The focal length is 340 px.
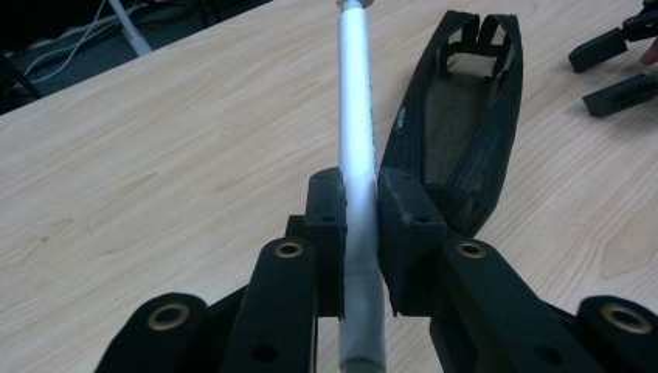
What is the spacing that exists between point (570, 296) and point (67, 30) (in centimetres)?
221.3

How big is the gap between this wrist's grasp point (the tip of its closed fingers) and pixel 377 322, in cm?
3.8

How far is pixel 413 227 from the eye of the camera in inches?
2.94

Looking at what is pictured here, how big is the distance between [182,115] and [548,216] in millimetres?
329

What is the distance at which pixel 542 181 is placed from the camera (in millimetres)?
253

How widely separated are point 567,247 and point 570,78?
0.19 metres

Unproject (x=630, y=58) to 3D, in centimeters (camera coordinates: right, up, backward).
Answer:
(29.2, 12.5, -32.4)

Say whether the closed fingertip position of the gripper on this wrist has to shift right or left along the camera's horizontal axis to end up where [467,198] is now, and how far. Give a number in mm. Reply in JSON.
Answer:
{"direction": "right", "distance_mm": 64}

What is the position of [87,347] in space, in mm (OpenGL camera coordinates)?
(-152, -101, -210)

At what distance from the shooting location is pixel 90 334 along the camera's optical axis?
214 millimetres

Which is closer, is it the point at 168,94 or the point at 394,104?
the point at 394,104

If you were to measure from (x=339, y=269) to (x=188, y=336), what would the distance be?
0.115 ft

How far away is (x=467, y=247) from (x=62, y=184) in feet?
1.13

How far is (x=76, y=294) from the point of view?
23.1 cm

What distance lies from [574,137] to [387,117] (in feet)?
0.51

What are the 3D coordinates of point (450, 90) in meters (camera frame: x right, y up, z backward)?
(0.116, 0.091, -0.320)

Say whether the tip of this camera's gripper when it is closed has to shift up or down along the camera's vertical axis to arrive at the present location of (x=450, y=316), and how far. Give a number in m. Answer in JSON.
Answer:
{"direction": "down", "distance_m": 0.020}

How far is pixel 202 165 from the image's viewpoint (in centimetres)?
29.2

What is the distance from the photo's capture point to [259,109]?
32.9cm

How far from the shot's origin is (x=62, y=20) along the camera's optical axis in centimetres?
162.3

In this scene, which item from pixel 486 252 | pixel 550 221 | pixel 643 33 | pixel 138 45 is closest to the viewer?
pixel 486 252

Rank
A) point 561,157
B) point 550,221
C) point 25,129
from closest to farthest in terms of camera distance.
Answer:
point 550,221
point 561,157
point 25,129

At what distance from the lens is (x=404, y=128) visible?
0.20m

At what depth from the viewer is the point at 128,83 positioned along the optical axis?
37.7 centimetres

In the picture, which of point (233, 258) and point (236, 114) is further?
point (236, 114)

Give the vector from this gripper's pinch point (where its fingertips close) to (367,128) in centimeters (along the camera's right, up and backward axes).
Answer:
(0.3, 2.7, 0.0)

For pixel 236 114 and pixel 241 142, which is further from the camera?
pixel 236 114
